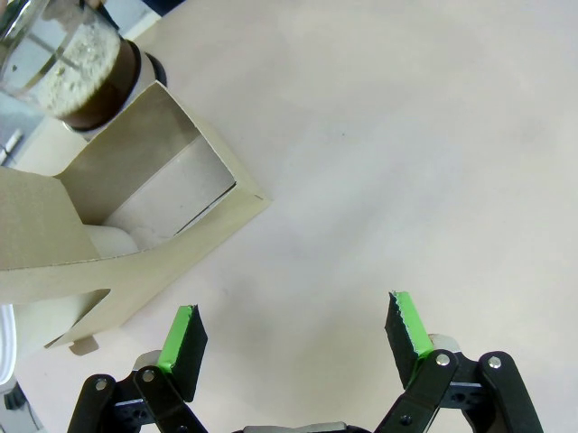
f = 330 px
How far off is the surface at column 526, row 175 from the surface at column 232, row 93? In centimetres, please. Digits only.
25.6
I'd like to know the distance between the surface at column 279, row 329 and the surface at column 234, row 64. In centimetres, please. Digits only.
22.4
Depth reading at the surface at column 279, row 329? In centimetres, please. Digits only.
23.9
